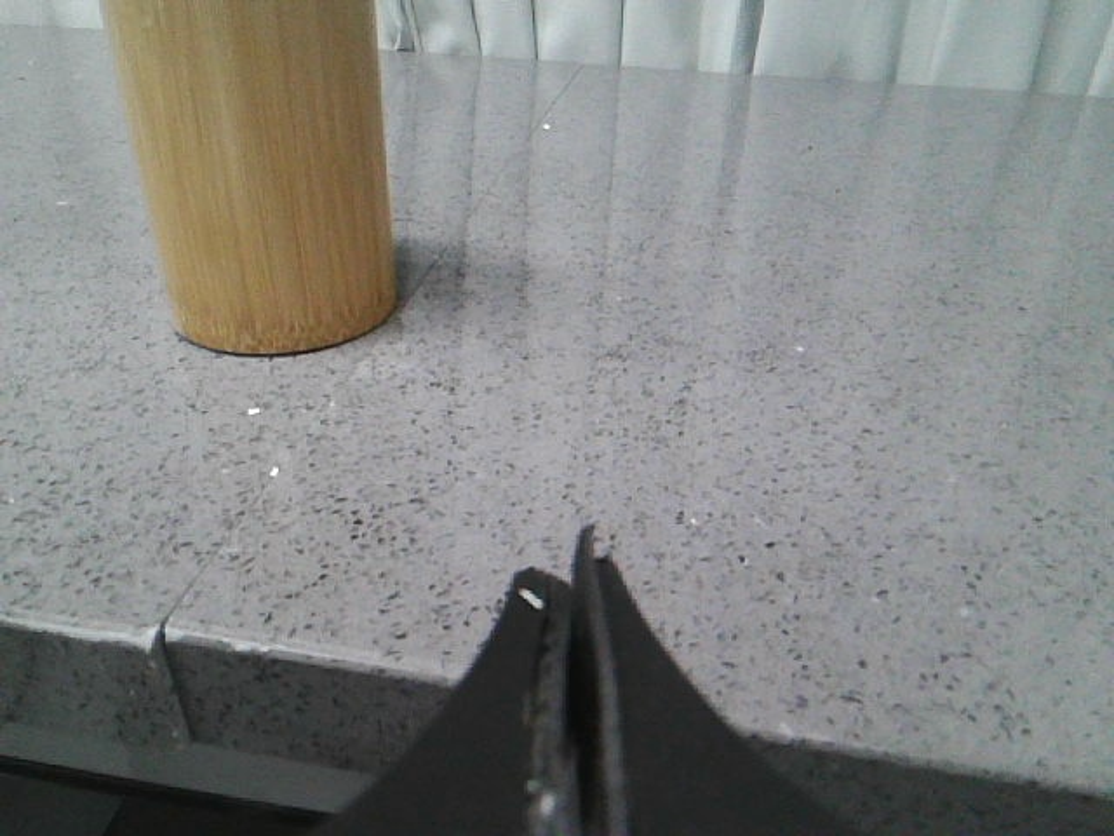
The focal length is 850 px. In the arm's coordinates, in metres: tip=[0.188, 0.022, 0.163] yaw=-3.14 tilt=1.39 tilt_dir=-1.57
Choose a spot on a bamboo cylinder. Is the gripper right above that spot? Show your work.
Bamboo cylinder: pixel (261, 166)
Where the gripper would land: below the picture
Offset right in the picture ~ -0.092 m
Offset up in the picture ~ 0.174 m
Picture right, in the arm's axes = (cos(yaw), sin(yaw)) = (cos(-3.14), sin(-3.14)) = (-1.000, -0.002)
Picture up, in the arm's axes = (-sin(yaw), cos(yaw)) = (0.002, -1.000)
Move = offset right * picture right + offset up * picture up = -0.092 * (-1.000, -0.002) + 0.174 * (0.002, -1.000) = (0.092, -0.174) m
Goal = tip + move = (0.188, 0.022) + (0.092, -0.174) = (0.280, -0.152) m
Length of the move = sqrt(0.092**2 + (-0.174)**2) = 0.197 m
Lined up (within 0.02 m)? 0.197 >= 0.02, so no
